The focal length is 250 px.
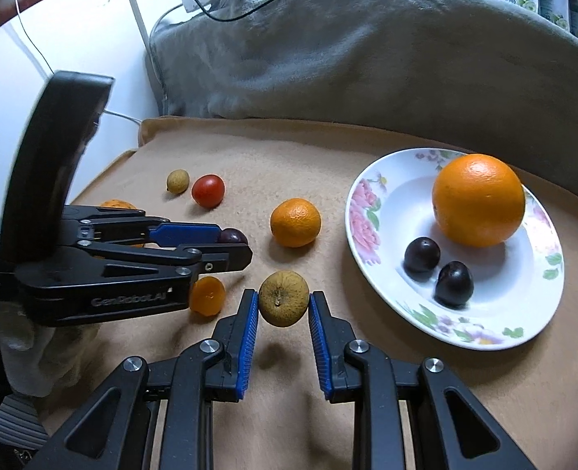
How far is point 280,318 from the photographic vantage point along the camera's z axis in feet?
0.360

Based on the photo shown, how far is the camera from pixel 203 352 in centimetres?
7.3

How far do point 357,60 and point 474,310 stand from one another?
0.753 feet

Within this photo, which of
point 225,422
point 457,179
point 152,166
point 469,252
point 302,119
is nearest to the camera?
point 225,422

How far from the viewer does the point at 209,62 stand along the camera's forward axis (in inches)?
11.36

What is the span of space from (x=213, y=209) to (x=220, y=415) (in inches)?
7.16

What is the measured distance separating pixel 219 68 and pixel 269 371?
1.160 feet

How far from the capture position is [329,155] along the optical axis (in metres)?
0.259

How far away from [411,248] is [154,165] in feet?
1.157

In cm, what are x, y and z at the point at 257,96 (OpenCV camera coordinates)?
(-3.7, -17.0, 27.6)

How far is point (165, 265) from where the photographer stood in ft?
0.358

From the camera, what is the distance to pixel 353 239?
0.146 m

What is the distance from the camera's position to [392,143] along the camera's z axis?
237 millimetres

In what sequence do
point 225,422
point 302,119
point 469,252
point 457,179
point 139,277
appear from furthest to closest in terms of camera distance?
1. point 302,119
2. point 469,252
3. point 457,179
4. point 225,422
5. point 139,277

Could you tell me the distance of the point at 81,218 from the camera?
0.123m

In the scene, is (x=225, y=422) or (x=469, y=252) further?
(x=469, y=252)

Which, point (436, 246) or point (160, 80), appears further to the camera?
point (160, 80)

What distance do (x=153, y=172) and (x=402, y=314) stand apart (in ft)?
1.142

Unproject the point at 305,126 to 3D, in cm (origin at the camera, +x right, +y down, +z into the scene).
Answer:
(2.0, -13.1, 28.7)

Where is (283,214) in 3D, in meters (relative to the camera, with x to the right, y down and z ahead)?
(-0.004, -0.014, 0.175)

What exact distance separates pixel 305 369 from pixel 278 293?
0.054 meters

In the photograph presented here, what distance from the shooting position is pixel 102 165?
1.149 ft

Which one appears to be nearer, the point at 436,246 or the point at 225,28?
the point at 436,246
